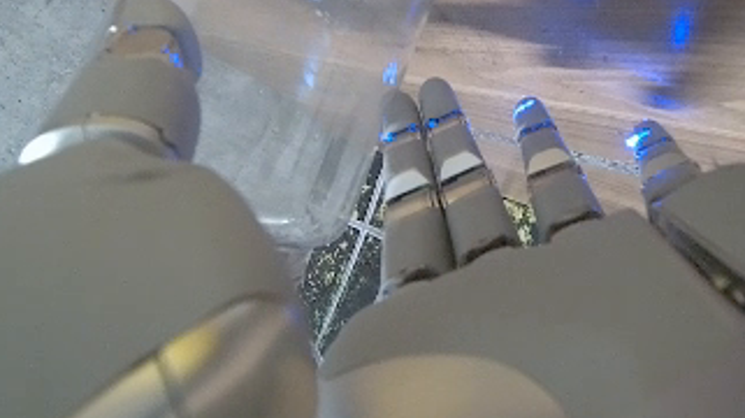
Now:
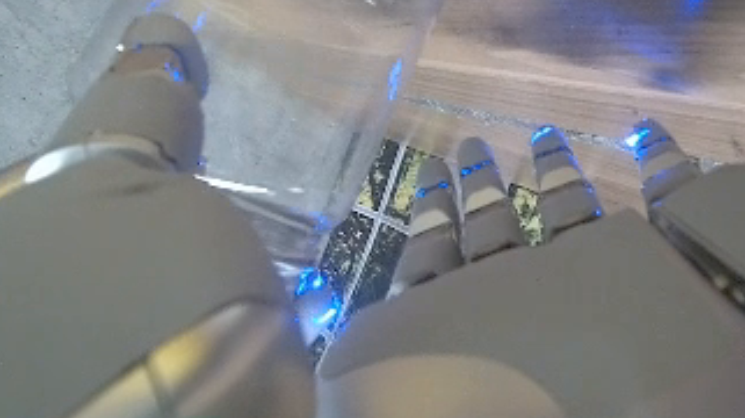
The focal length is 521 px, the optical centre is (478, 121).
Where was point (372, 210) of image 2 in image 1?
[359, 220]
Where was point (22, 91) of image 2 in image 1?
[1, 99]
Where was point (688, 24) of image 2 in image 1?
[671, 55]
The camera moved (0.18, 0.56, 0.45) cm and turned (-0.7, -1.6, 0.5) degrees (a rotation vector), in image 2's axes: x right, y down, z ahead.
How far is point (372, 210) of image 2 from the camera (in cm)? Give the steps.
Same point in image 1: (359, 220)
Lens distortion: small, but non-square pixels can throw off triangulation
Depth by eye ≈ 91.0 cm
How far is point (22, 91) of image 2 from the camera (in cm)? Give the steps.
Same point in image 1: (1, 99)
Lens distortion: small
With the camera's turn undone = (1, 99) rotated by (0.7, 1.6, -0.5) degrees = (27, 97)
Parallax in y = 97 − 91 = 6 px, too small to triangulate
Depth by eye ≈ 64.3 cm
